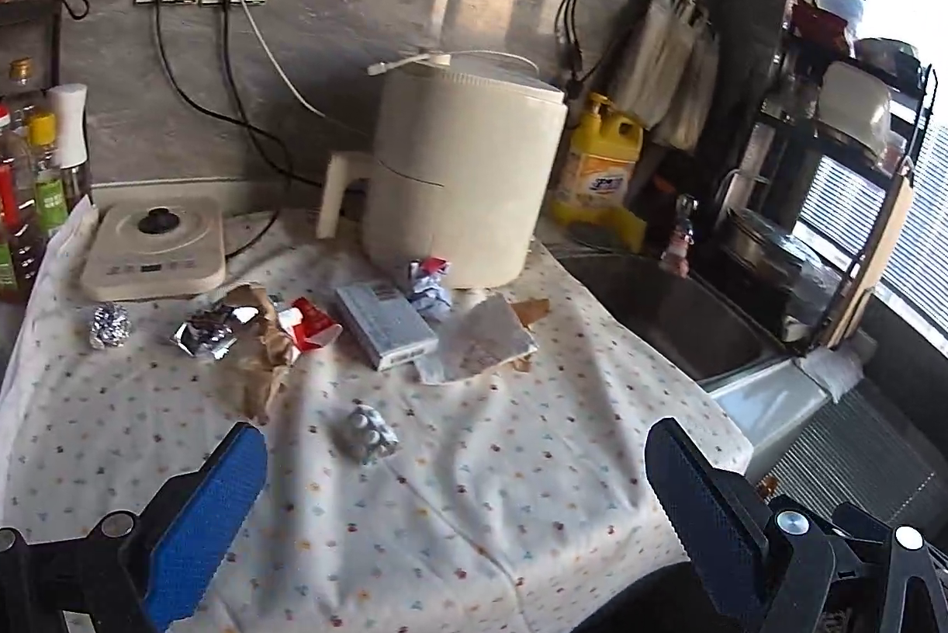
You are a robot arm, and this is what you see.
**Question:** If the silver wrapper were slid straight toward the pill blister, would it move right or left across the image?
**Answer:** right

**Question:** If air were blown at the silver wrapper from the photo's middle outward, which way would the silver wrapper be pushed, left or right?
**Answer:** left

